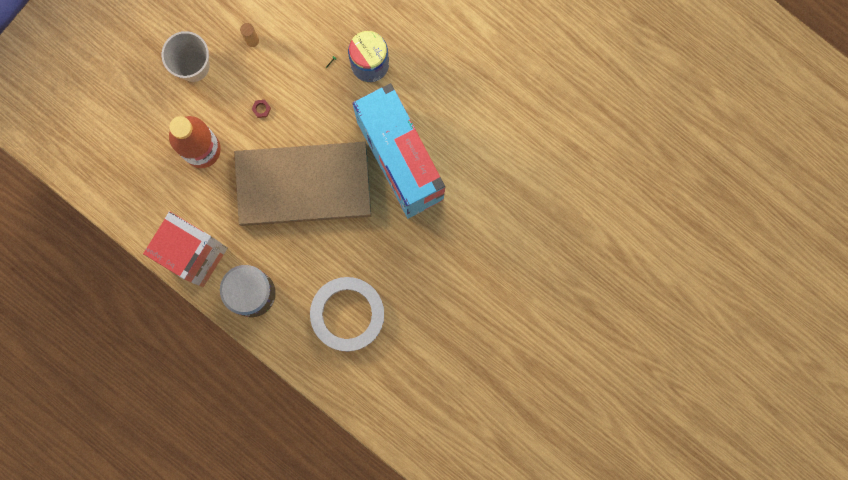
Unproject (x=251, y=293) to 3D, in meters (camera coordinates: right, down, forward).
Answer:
(-0.254, 0.079, 2.458)

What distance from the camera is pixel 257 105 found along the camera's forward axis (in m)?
2.587

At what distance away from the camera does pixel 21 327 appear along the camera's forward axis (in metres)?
3.380

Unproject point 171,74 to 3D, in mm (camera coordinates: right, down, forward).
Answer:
(-393, -258, 2596)

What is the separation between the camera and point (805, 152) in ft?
8.492

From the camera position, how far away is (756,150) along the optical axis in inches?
101.91

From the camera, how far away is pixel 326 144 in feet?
8.391

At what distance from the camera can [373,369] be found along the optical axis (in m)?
2.559

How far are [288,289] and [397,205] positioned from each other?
212 mm

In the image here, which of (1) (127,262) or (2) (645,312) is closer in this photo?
(2) (645,312)

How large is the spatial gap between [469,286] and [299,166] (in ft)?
1.049

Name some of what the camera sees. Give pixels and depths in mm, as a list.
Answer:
- can [247, 291]: 2458 mm
- jar [368, 56]: 2478 mm

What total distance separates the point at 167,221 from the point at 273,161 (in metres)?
0.249

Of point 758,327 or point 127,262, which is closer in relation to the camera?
point 758,327

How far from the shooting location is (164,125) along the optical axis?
2.589m

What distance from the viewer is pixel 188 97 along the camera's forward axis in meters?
2.593

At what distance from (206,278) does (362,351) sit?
0.263 metres
